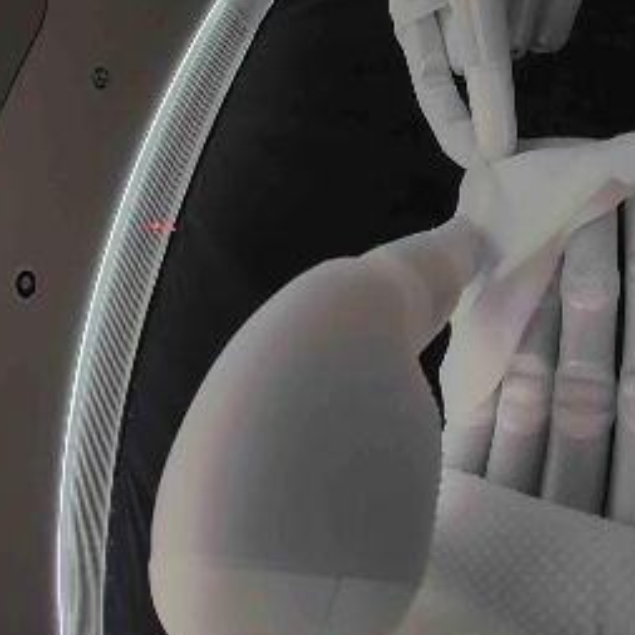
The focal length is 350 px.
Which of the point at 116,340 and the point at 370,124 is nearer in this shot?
the point at 370,124

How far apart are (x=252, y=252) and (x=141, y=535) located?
94.7 centimetres

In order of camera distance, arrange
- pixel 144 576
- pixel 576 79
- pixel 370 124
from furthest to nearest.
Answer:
pixel 144 576 > pixel 370 124 > pixel 576 79

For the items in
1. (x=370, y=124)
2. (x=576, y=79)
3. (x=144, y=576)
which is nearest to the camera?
(x=576, y=79)

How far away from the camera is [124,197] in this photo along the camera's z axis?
1.16 meters

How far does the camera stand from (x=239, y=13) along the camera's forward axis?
1.21m

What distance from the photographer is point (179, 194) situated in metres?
1.28

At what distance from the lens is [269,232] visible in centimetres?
97.0

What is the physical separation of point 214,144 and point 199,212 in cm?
22.7

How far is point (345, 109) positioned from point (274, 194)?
0.913 ft

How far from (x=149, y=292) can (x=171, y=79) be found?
639mm

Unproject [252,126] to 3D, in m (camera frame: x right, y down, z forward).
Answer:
(-0.246, -0.520, 1.131)

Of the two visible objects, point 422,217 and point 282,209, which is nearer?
point 422,217

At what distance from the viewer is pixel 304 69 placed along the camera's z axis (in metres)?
1.02

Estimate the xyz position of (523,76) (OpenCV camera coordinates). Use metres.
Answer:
(0.420, -0.430, 0.574)

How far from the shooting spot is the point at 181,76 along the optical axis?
3.804 ft

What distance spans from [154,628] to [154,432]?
22.98 inches

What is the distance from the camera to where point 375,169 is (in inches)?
30.72

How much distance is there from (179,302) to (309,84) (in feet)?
2.40

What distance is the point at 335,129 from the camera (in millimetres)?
885

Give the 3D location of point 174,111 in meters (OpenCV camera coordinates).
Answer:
(-0.567, -0.601, 1.184)

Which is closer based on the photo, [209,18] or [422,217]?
[422,217]

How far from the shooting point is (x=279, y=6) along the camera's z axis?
4.038 feet
